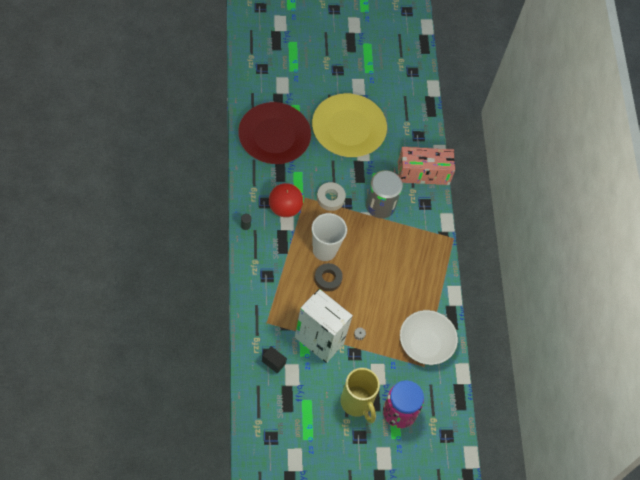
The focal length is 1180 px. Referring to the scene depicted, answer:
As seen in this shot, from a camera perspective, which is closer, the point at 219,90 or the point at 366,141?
the point at 366,141

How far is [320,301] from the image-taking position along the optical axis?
253.0cm

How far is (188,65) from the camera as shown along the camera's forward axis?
3698 mm

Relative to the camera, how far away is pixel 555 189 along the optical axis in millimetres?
2950

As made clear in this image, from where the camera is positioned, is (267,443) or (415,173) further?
(415,173)

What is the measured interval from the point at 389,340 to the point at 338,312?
0.214m

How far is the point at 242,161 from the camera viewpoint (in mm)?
2862

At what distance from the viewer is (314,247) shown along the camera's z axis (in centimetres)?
272.3

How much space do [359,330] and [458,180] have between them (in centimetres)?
106.0

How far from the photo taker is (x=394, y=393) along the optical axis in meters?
2.514

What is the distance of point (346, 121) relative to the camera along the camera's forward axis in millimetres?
2939

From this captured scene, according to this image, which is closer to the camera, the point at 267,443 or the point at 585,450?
the point at 267,443

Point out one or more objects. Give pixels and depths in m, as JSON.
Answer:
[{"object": "jar", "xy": [403, 404], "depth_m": 2.505}, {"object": "box", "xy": [426, 165], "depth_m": 2.823}]

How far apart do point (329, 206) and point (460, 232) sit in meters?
0.818

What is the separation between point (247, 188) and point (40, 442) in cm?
91.1

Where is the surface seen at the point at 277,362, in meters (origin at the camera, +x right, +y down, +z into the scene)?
(-0.094, 0.270, 2.595)

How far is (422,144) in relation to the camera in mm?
2934

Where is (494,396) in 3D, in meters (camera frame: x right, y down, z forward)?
(0.488, 0.437, 3.292)
